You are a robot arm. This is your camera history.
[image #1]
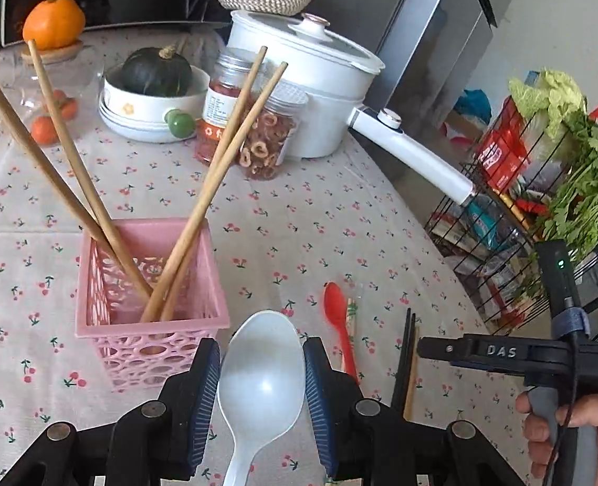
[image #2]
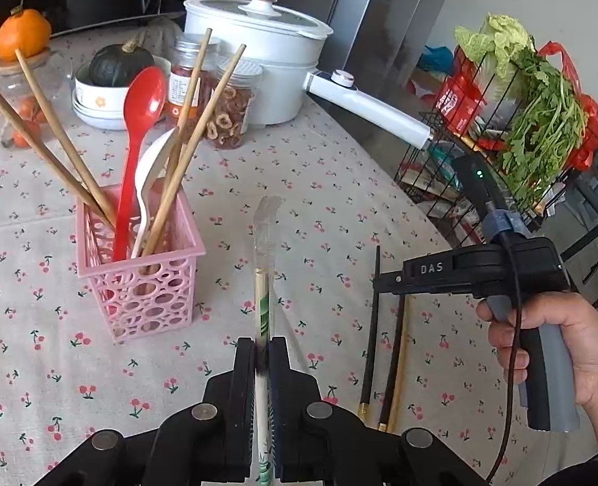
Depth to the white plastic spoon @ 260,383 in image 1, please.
118 millimetres
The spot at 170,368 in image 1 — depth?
184 millimetres
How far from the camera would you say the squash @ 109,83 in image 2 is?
347 millimetres
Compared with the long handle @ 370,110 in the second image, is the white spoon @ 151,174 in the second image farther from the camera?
no
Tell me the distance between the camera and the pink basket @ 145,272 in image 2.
180 millimetres
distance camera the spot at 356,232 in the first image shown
416 millimetres
